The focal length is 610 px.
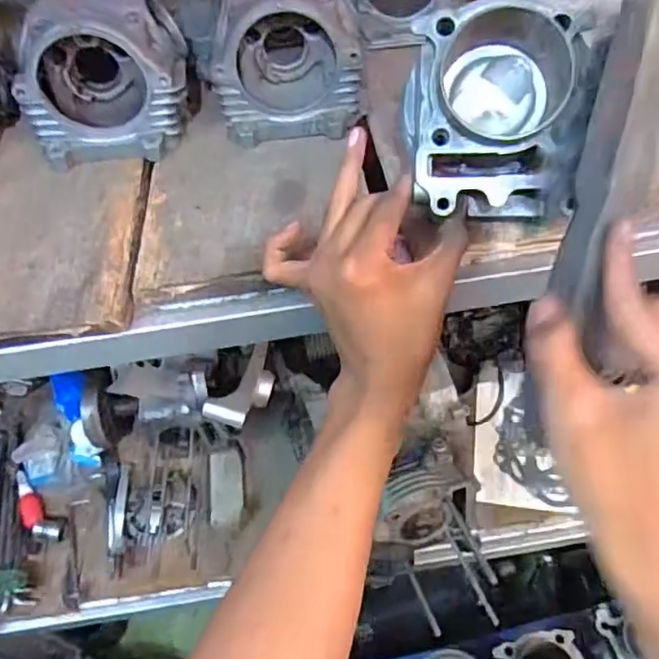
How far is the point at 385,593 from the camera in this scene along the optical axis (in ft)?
3.817

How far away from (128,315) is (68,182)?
146 millimetres

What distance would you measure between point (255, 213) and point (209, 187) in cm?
5.1

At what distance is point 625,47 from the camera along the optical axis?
0.988 ft

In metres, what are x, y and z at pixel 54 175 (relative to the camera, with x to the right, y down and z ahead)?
(-0.214, -0.120, 0.477)

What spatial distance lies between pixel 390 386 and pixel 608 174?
0.527 ft

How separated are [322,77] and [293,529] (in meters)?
0.355

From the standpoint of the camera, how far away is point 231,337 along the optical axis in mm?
412

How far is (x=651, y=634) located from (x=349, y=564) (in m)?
0.144

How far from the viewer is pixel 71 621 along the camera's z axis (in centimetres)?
84.6

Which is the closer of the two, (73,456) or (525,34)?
(525,34)

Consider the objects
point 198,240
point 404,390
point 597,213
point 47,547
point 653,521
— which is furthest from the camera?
point 47,547

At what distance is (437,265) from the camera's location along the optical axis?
361mm

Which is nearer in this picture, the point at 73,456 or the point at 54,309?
the point at 54,309

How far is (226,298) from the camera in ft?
1.351

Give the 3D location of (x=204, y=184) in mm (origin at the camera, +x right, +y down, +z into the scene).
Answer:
(-95, -110, 463)

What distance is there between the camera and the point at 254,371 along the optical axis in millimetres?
797

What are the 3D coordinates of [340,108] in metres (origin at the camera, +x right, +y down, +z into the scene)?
(0.009, -0.178, 0.489)

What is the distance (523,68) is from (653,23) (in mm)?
85

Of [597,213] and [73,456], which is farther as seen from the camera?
[73,456]

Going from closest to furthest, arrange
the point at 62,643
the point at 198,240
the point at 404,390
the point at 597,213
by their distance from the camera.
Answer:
the point at 597,213 → the point at 404,390 → the point at 198,240 → the point at 62,643

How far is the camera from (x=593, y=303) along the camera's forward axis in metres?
0.284

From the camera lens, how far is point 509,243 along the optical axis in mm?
416
